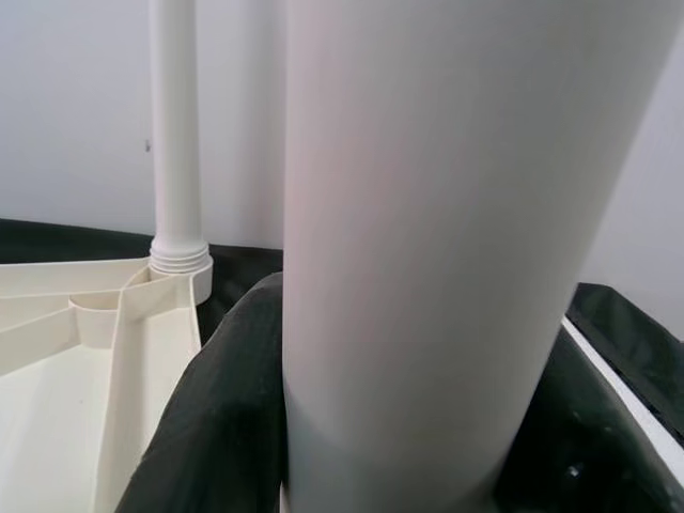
If you measured from the camera, would the spot at column 434, row 93 or the spot at column 162, row 189 be closer?

The spot at column 434, row 93

How far back from the lens is the held leg at column 448, row 213?

52 mm

Find the depth of the spot at column 406, row 206.

52 mm

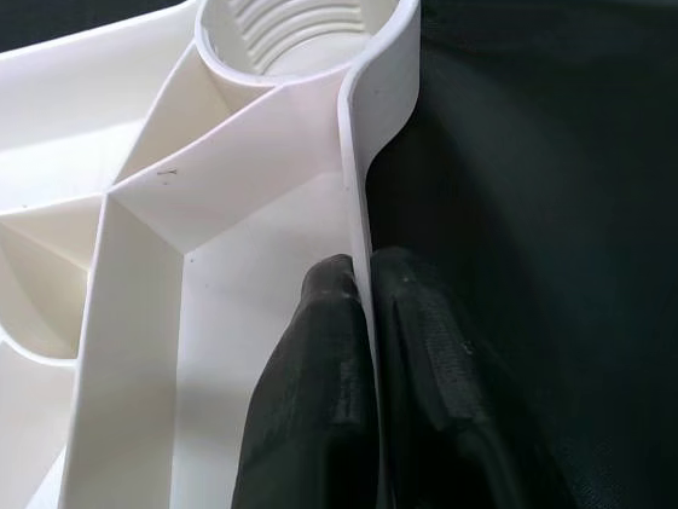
If you measured from the camera, would the threaded corner socket at column 303, row 15 or the spot at column 448, row 328 be closer?

The spot at column 448, row 328

How far back from the lens is the spot at column 282, row 212?

147 mm

Find the depth of the spot at column 320, row 207.

144 mm

